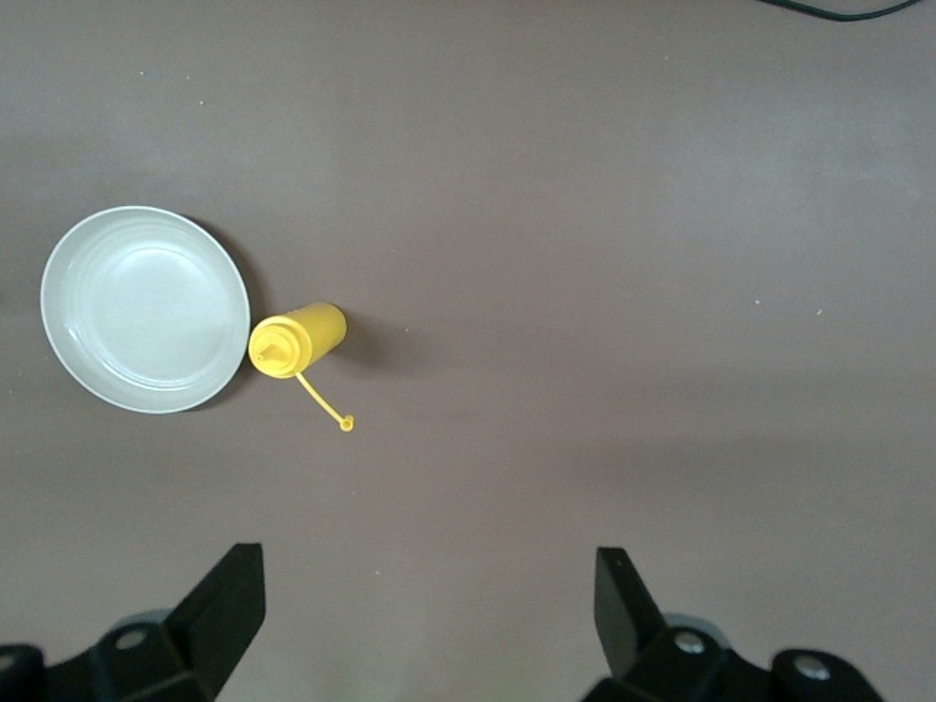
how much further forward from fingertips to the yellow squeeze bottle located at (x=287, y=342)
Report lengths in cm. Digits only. 25.8
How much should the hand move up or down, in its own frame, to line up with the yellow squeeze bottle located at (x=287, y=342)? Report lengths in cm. up 3.8
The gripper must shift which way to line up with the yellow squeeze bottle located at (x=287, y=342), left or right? left
